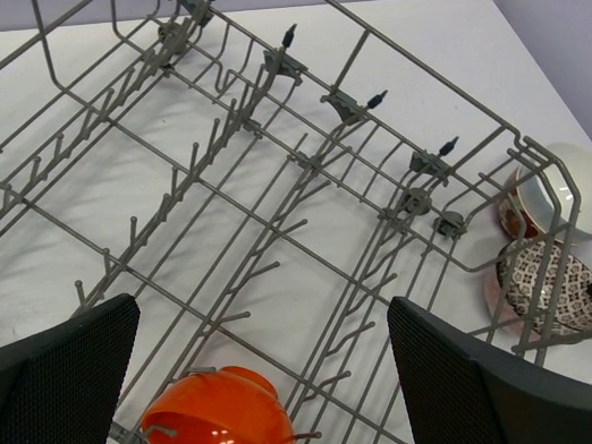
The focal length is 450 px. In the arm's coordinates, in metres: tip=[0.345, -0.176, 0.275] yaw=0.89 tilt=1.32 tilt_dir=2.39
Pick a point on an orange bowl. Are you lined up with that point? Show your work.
Orange bowl: pixel (223, 419)
Going straight down, the gripper lands at: (202, 377)
Offset right in the image: about 0.013 m
Offset up in the image: about -0.027 m
Image right, in the arm's axes = (cos(yaw), sin(yaw)) = (cos(0.89), sin(0.89)) = (0.629, 0.777)
Image up, in the arm's axes = (-sin(yaw), cos(yaw)) = (-0.777, 0.629)
Move = offset right * image right + offset up * image up = 0.013 * (0.629, 0.777) + (-0.027) * (-0.777, 0.629) = (0.029, -0.007) m
Target = tip + move = (0.345, -0.176) + (0.029, -0.007) = (0.374, -0.183) m
Length of the move = sqrt(0.029^2 + (-0.007)^2) = 0.030 m
Lined up (within 0.02 m)? 0.030 >= 0.02, so no
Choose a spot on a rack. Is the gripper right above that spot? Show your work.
Rack: pixel (292, 152)
Going straight down, the gripper lands at: (202, 377)
Offset right in the image: about 0.082 m
Offset up in the image: about 0.249 m
Image right, in the arm's axes = (cos(yaw), sin(yaw)) = (cos(0.89), sin(0.89)) = (0.629, 0.777)
Image up, in the arm's axes = (-sin(yaw), cos(yaw)) = (-0.777, 0.629)
Move = offset right * image right + offset up * image up = 0.082 * (0.629, 0.777) + 0.249 * (-0.777, 0.629) = (-0.142, 0.220) m
Target = tip + move = (0.345, -0.176) + (-0.142, 0.220) = (0.203, 0.044) m
Length of the move = sqrt((-0.142)^2 + 0.220^2) = 0.262 m
Lined up (within 0.02 m)? 0.262 >= 0.02, so no
